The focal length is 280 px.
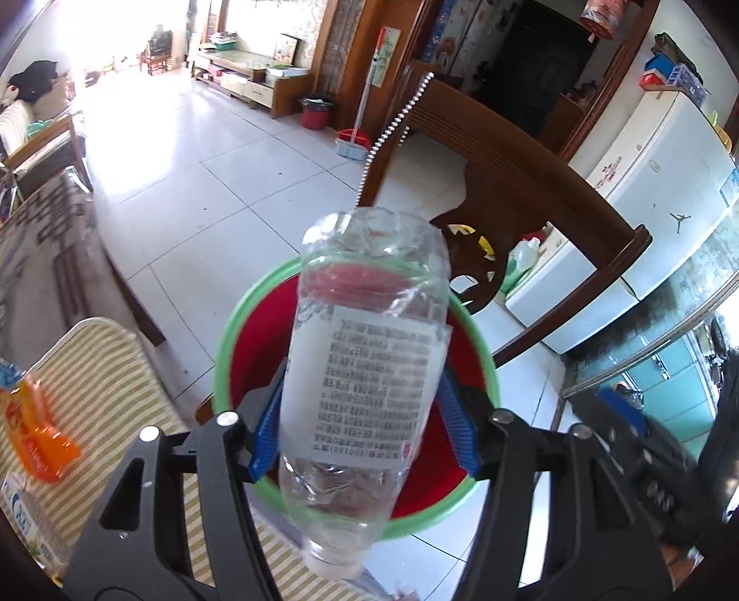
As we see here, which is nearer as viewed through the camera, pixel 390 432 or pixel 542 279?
pixel 390 432

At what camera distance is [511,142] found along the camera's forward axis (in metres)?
0.305

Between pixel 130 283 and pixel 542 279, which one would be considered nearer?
pixel 130 283

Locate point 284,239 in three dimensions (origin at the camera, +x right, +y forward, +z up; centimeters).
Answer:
(-39.1, 128.6, 24.0)

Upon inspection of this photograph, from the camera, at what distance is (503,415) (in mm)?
74

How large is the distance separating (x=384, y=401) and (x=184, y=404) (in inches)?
40.18

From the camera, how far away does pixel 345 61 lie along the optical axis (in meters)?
1.599

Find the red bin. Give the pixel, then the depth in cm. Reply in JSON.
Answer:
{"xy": [259, 352], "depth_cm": 25.1}

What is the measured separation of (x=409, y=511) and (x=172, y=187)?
1.789m

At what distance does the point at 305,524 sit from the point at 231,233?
4.405 ft

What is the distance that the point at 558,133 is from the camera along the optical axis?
1754 millimetres

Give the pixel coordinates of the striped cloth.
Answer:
(106,370)

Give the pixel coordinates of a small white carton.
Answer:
[18,513]

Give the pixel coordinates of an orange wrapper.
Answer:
[37, 435]

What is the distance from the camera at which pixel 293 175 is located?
157.0 cm

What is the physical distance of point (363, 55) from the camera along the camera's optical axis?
4.920 feet

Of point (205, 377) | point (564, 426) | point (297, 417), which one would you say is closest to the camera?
point (297, 417)

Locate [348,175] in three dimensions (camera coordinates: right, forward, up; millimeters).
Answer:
(-123, 1701, 727)

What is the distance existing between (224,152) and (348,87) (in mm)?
1008

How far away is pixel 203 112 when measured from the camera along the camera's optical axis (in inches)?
72.42

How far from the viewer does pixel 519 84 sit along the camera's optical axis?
2.374 m
